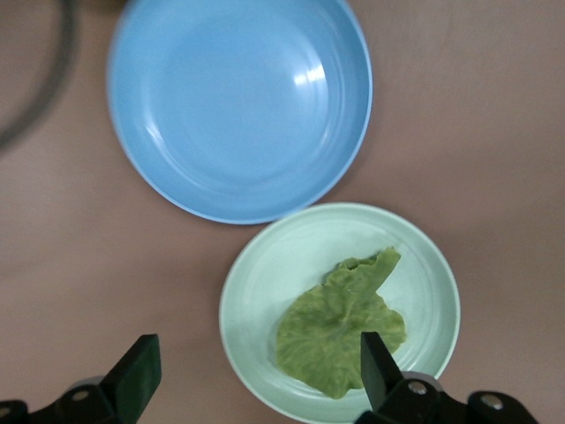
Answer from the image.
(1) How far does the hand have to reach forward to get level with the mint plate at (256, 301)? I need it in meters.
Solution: 0.104 m
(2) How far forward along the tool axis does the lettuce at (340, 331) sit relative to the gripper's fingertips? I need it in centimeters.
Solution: 9.8 cm
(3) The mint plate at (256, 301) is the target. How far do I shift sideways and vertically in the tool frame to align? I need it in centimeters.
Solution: Left by 1.1 cm / down by 2.2 cm
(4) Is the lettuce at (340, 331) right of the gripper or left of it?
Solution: Right
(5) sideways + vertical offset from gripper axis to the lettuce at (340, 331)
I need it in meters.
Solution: Right by 0.055 m / down by 0.044 m
